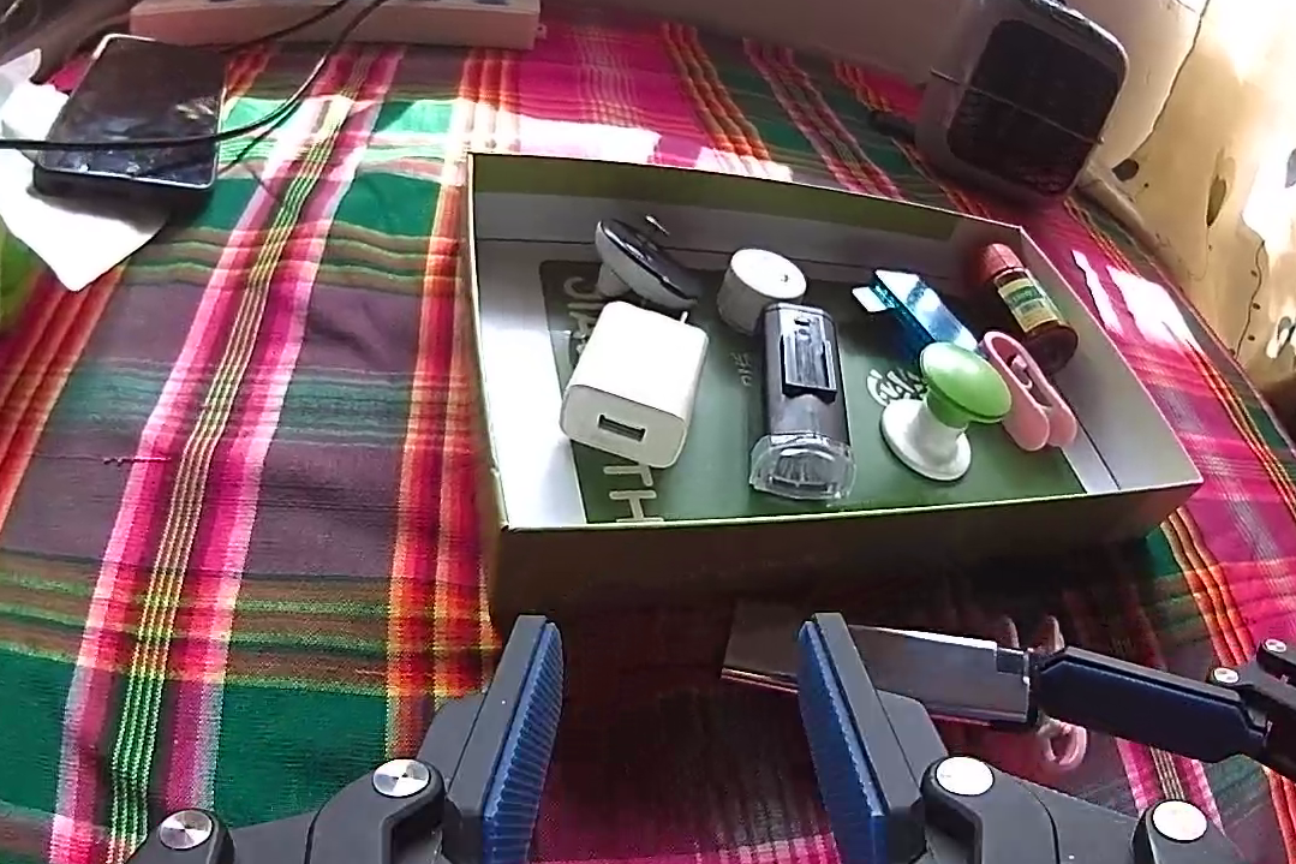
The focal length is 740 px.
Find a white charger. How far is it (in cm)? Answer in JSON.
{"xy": [633, 399], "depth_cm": 18.7}
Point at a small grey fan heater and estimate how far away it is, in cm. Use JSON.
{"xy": [1021, 93], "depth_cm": 37.3}
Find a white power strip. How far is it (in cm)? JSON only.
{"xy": [340, 6], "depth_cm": 33.5}
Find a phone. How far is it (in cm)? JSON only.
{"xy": [133, 114], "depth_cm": 22.2}
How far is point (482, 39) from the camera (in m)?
0.375
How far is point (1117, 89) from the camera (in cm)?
36.2
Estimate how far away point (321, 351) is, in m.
0.201
